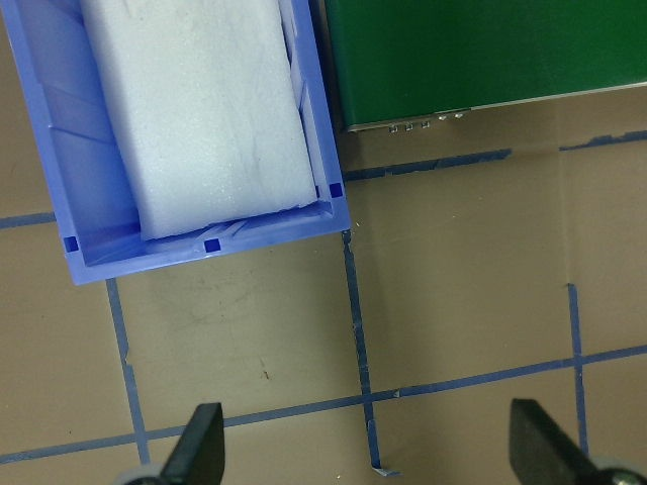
Query: From where this photo was taken, how far away is pixel x=82, y=214? I need it in m.
Result: 0.338 m
Query: How far is pixel x=370, y=469 from where the picture was taken? I need it in m.
Result: 0.511 m
Query: What depth would a depth sensor at the camera report for pixel x=333, y=209? I need it in m.
Result: 0.336 m
Query: What's the z-distance of pixel x=563, y=257 from the camera? I need it in m.
Result: 0.505 m
Query: Estimate the distance between the camera and pixel x=61, y=392. I need it in m.
Result: 0.470 m
Query: Find the depth of pixel x=352, y=208. I need it in m.
Result: 0.477 m
